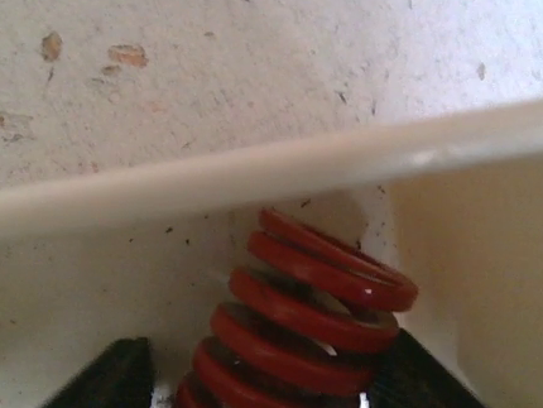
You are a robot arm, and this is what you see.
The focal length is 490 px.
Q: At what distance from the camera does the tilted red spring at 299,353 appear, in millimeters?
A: about 80mm
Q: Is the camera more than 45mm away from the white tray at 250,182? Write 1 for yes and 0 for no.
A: 1
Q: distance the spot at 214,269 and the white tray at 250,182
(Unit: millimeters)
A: about 19mm
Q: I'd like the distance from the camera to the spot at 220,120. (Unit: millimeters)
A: about 95mm
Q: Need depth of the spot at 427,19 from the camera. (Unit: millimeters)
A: about 99mm
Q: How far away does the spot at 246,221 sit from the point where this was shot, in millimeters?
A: about 98mm
